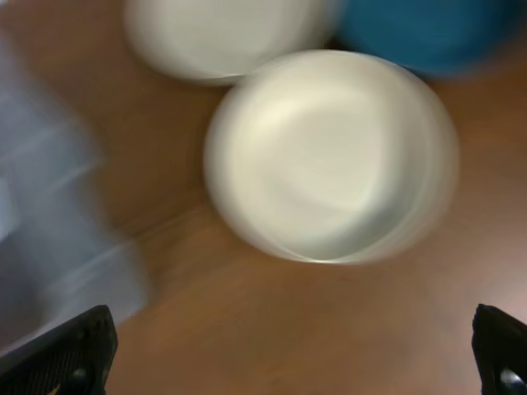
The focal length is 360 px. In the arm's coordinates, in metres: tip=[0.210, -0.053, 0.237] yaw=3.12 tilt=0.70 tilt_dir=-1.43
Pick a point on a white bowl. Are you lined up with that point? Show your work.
White bowl: at (331, 146)
Where the gripper would land, going straight down: (321, 301)
Error right in the image ≈ 0.013 m
Error up in the image ≈ 0.154 m
Image right, in the arm's axes = (cos(yaw), sin(yaw)) = (cos(3.12), sin(3.12)) = (-1.000, 0.022)
Image up, in the arm's axes = (-sin(yaw), cos(yaw)) = (-0.022, -1.000)
Move = error right * image right + error up * image up = 0.013 * (-1.000, 0.022) + 0.154 * (-0.022, -1.000) = (-0.016, -0.154) m
Goal = tip + move = (0.210, -0.053) + (-0.016, -0.154) = (0.194, -0.207) m
Length of the move = sqrt((-0.016)^2 + (-0.154)^2) = 0.155 m
Lined up (within 0.02 m)? 0.155 >= 0.02, so no
